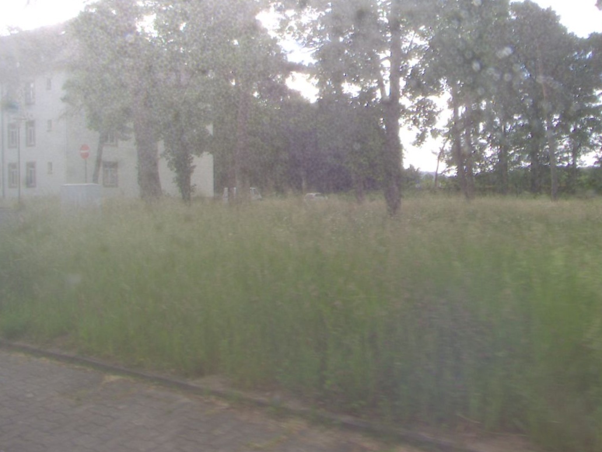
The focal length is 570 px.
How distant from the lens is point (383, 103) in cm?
2036

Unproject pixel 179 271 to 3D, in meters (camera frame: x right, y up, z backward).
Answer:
(-1.06, -0.38, -5.22)

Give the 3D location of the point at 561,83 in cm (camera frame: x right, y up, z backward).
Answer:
(2117, 1107, -4404)

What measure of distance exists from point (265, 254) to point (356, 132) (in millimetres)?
16486

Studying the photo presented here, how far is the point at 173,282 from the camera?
5.54 m

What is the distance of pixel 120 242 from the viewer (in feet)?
22.2

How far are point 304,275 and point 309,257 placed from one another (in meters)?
0.26

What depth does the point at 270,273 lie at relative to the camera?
15.6ft

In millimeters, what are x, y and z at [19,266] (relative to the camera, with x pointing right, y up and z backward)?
(-3354, -448, -7338)

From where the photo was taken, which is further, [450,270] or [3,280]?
[3,280]

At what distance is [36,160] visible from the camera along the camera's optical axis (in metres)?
53.1

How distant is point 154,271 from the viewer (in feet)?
18.1

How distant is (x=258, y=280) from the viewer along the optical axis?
541cm

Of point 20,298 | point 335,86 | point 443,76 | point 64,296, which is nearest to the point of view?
point 64,296

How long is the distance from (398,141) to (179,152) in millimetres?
12267

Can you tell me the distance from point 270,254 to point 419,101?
17.0 metres

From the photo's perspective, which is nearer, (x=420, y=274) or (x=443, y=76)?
(x=420, y=274)

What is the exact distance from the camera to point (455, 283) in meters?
4.94

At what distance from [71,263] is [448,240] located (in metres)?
4.50

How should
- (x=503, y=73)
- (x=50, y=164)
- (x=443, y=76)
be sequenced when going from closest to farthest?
(x=443, y=76) < (x=503, y=73) < (x=50, y=164)

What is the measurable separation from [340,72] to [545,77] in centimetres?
3057

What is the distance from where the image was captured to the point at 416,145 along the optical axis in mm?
21795

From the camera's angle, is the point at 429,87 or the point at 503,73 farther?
the point at 503,73
